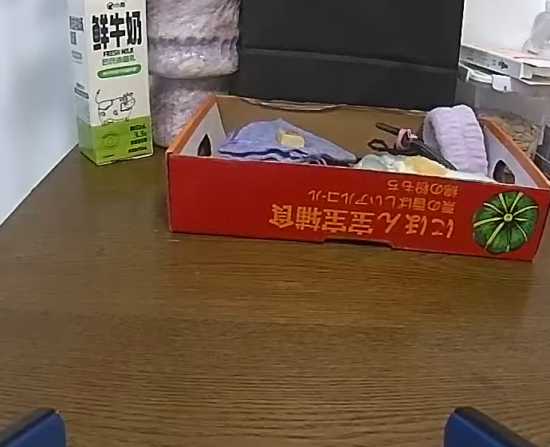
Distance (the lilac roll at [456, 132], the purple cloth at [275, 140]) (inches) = 8.2
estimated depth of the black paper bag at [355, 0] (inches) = 25.0
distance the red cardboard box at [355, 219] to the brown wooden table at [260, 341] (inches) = 6.2
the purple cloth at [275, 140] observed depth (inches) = 21.3
